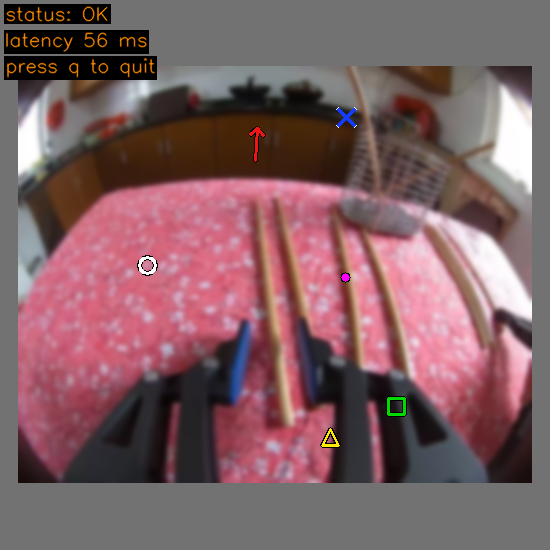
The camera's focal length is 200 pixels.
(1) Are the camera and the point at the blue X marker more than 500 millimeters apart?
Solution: Yes.
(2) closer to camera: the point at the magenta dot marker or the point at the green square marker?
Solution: point at the green square marker
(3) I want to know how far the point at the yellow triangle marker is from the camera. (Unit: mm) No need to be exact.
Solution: 92
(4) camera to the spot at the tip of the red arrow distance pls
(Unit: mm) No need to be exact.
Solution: 1028
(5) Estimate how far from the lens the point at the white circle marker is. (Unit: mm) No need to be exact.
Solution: 178
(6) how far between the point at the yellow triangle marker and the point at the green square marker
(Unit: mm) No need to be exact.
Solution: 74
